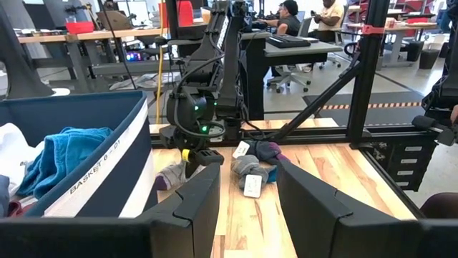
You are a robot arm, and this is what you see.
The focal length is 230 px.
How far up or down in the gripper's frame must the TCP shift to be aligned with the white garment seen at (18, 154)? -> 0.087 m down
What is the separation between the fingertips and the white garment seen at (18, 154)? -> 0.380 m
